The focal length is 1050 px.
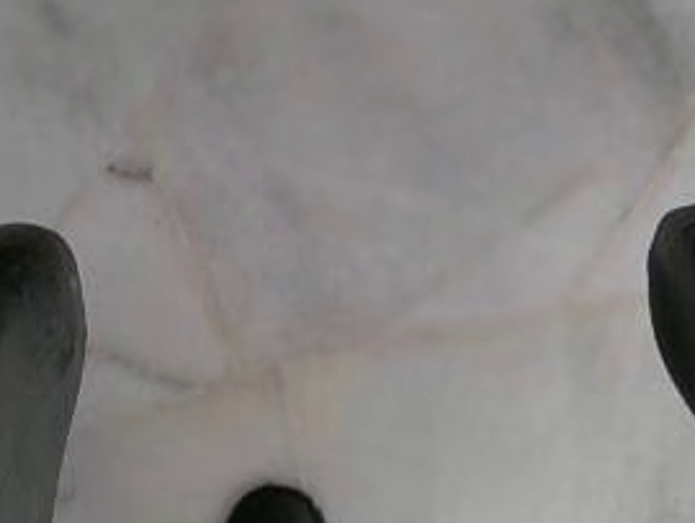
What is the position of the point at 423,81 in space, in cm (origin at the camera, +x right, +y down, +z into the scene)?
(5.2, -12.3, 71.0)

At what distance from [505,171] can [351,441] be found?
20.5 centimetres

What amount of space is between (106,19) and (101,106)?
0.07m

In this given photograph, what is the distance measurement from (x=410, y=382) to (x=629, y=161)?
0.681 feet

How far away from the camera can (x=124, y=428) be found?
26.49 inches

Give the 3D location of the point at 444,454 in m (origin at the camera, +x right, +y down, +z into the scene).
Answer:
(0.060, 0.121, 0.674)

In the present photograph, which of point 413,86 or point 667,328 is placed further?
point 413,86

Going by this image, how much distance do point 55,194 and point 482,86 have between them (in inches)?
11.84

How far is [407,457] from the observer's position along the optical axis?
2.208 ft

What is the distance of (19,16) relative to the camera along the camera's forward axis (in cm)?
71.8

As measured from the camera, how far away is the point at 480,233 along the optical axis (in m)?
0.69

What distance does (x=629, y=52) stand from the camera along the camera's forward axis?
0.72 meters

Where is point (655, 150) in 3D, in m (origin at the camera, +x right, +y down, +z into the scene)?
(0.204, -0.074, 0.705)

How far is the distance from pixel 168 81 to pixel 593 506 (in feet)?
1.28

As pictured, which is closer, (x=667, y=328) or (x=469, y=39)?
(x=667, y=328)

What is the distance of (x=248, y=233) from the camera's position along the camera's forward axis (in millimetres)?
692

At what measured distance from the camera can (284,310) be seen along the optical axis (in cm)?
68.5

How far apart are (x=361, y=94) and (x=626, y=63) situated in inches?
7.14

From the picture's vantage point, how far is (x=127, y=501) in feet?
2.19

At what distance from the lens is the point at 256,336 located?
683 millimetres

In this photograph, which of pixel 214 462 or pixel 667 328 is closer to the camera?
pixel 667 328
